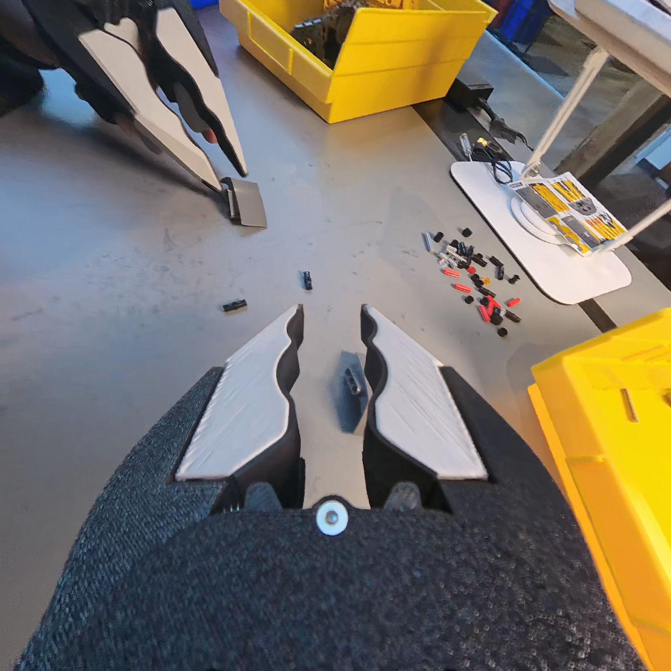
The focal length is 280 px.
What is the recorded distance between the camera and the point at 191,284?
203mm

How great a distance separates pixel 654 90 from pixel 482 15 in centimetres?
219.7

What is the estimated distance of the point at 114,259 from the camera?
0.197 meters

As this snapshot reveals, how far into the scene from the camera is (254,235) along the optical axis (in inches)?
9.37

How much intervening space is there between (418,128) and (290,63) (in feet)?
0.613

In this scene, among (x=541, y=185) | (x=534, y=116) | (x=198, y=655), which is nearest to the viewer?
(x=198, y=655)

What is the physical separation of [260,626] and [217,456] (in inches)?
1.33

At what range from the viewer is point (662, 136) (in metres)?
2.407

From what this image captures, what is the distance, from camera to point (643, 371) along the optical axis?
217 millimetres

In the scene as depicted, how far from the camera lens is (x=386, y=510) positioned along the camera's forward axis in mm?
53

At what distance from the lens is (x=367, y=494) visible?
168 mm

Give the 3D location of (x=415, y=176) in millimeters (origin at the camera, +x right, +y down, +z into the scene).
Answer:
(96, -192, 339)

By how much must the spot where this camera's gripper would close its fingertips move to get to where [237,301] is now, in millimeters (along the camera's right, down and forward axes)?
(-70, -10, 48)

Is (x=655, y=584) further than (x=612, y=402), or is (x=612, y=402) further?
(x=612, y=402)

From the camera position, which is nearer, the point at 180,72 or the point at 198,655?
the point at 198,655

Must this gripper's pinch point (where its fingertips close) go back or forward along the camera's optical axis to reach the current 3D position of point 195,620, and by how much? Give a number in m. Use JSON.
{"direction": "back", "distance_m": 0.113}

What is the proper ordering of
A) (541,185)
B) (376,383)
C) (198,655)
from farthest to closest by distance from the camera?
(541,185), (376,383), (198,655)

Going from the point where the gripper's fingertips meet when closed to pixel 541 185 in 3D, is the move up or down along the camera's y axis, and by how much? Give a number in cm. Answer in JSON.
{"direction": "up", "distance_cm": 19.5}

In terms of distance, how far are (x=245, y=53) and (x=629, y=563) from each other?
1.990 ft

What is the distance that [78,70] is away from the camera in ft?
0.555

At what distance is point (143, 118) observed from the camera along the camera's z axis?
0.188m

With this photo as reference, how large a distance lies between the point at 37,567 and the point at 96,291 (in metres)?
0.146

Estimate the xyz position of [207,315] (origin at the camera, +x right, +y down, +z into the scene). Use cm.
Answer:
(-8.9, -1.4, 19.6)

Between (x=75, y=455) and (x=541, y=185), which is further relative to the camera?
(x=541, y=185)

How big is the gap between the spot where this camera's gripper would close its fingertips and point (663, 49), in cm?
30.7

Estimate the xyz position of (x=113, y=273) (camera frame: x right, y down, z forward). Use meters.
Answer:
(-0.152, -0.042, 0.192)

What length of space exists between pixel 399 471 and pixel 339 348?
0.143 metres
